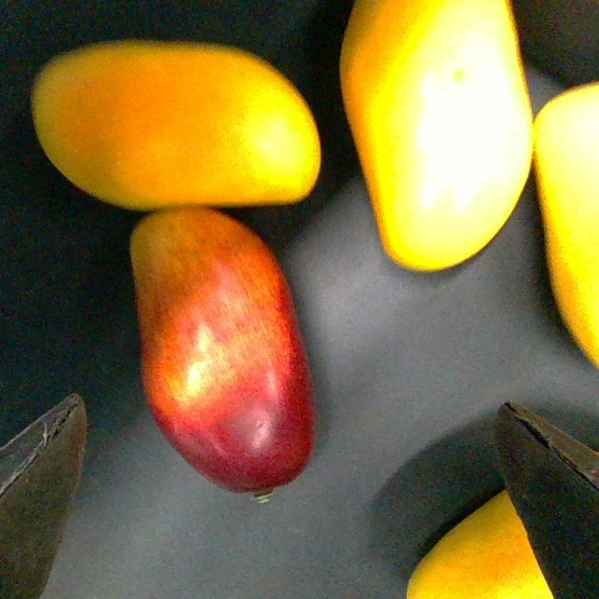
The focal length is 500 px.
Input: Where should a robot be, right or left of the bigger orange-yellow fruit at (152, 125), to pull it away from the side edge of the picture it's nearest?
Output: right
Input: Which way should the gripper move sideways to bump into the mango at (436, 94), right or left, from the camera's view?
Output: right
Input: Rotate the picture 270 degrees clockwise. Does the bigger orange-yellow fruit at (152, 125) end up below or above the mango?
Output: below
